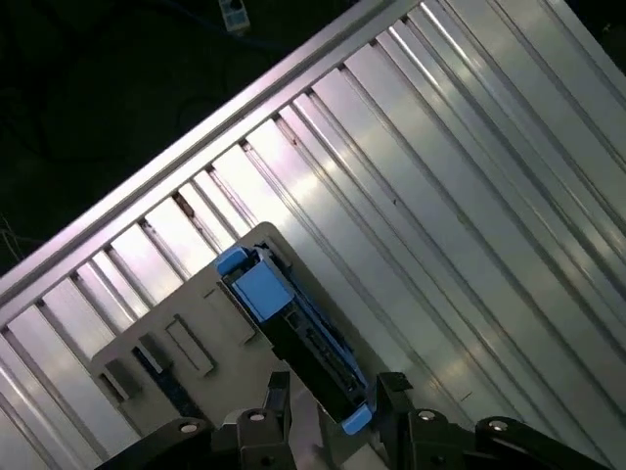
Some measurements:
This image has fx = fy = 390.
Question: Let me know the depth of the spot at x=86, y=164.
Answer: 117.1 centimeters

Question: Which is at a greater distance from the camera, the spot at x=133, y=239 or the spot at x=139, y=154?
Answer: the spot at x=139, y=154

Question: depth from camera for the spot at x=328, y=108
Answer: 37.0 centimeters

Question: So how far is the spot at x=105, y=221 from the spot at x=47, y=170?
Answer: 102.9 centimeters

